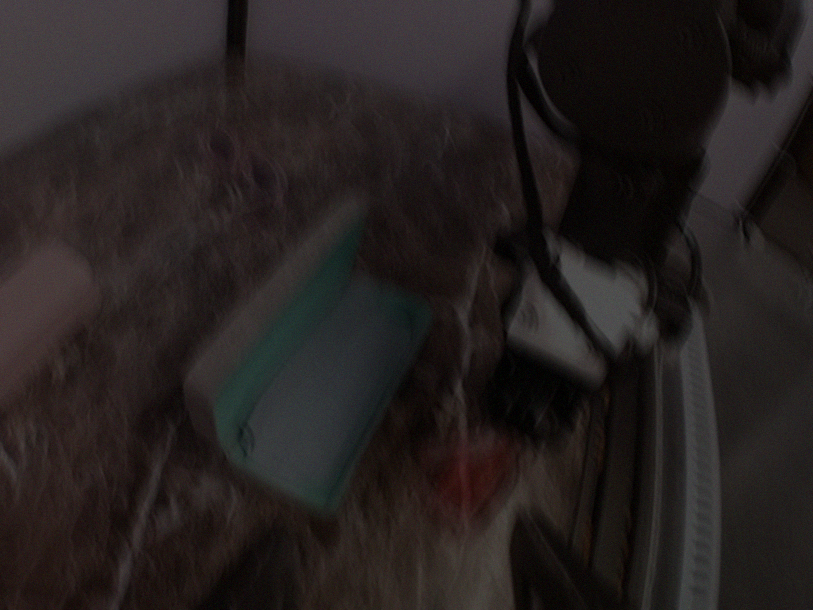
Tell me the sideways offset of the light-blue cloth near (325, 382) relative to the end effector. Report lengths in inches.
1.8 inches left
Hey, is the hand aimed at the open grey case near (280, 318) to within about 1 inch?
no
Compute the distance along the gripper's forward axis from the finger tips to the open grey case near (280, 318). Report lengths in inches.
4.7 inches
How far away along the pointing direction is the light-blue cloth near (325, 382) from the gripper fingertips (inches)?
6.1 inches
